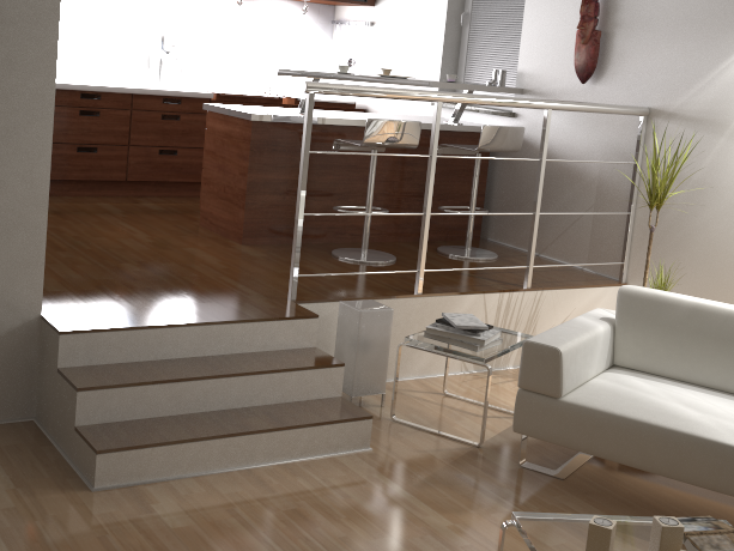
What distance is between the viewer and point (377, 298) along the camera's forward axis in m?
5.31

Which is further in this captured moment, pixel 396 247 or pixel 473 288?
pixel 396 247

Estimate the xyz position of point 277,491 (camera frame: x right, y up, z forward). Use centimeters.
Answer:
(-34, -80, 402)

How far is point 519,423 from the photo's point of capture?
171 inches

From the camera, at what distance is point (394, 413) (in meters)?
4.92

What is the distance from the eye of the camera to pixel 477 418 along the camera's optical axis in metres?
5.05

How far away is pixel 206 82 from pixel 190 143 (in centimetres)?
85

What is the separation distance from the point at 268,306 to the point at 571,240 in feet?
8.27

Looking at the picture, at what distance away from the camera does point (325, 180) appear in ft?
21.3

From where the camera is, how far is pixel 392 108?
27.0ft

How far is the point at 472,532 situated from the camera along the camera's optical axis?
3860 millimetres

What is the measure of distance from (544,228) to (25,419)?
12.1ft

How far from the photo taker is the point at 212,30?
8302 mm

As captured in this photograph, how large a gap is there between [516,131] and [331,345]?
2.07 metres

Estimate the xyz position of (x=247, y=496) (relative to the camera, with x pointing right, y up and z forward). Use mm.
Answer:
(-443, -809, 3949)

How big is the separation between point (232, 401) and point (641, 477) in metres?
1.75

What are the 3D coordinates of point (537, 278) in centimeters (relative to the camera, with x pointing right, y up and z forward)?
(99, -1, 618)

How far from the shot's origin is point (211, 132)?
6575 millimetres

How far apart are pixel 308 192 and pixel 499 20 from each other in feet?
6.74

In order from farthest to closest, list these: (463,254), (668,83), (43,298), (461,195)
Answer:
(461,195), (463,254), (668,83), (43,298)

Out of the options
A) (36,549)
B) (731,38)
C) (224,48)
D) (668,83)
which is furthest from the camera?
(224,48)

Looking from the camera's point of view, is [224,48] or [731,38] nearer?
[731,38]

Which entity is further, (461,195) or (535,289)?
(461,195)
